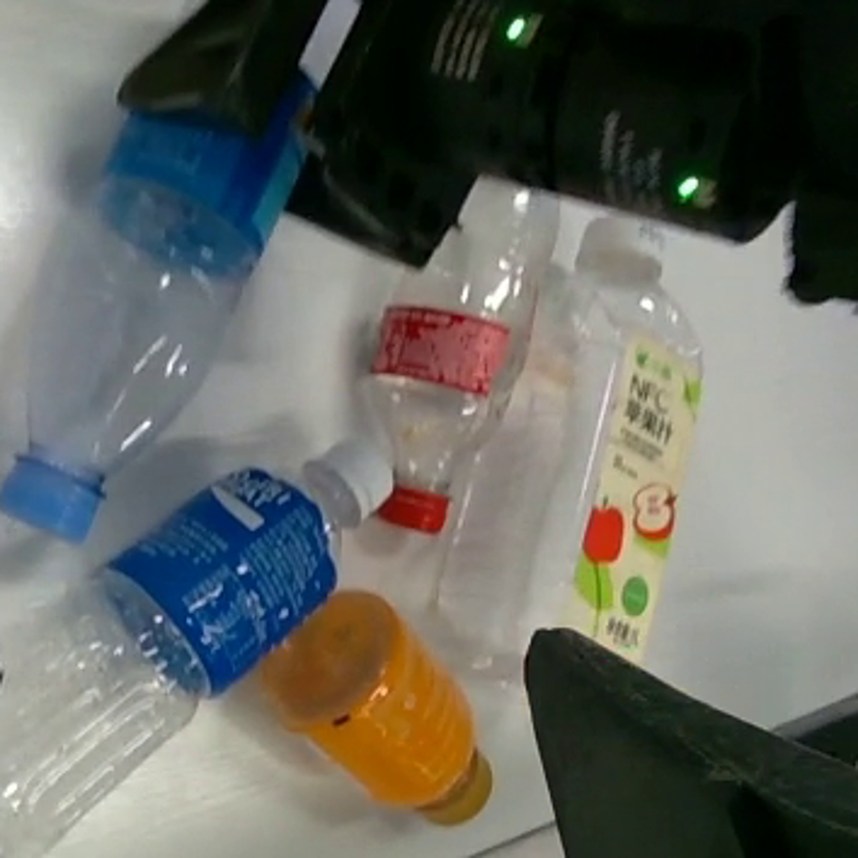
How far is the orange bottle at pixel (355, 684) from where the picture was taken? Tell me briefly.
Around 34.6 centimetres.
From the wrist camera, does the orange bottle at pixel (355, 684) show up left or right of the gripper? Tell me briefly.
Right for the orange bottle at pixel (355, 684).
